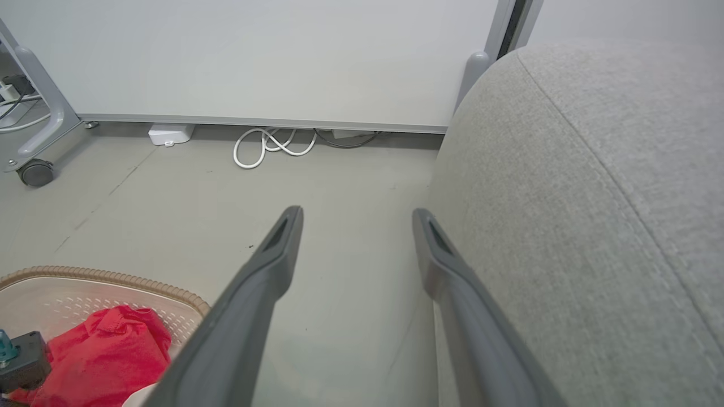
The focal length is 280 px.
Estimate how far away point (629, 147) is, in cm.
13.4
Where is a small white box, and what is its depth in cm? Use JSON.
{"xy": [169, 135], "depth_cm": 69.3}
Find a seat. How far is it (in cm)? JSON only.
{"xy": [594, 198], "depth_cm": 13.0}
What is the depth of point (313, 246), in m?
0.501
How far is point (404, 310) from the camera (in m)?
0.426
